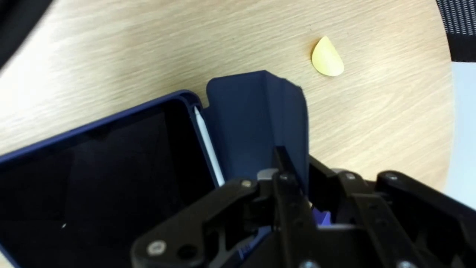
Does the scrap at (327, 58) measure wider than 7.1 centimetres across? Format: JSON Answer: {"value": false}
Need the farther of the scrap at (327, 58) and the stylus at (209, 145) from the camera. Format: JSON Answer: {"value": "scrap"}
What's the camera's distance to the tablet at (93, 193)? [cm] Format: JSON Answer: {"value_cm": 25.2}
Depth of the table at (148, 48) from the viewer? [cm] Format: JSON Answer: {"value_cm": 24.2}
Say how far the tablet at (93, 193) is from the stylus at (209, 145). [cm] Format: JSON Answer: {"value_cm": 11.7}
